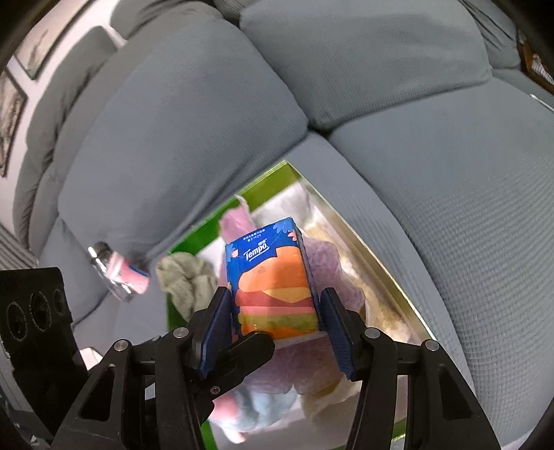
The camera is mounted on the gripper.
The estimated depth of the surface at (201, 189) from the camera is 15.0 in.
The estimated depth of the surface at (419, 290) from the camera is 6.9 in.
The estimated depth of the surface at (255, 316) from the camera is 4.1 in.
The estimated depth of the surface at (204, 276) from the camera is 9.1 in.
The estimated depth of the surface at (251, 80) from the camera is 11.7 in.
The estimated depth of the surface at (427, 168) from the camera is 8.9 in.
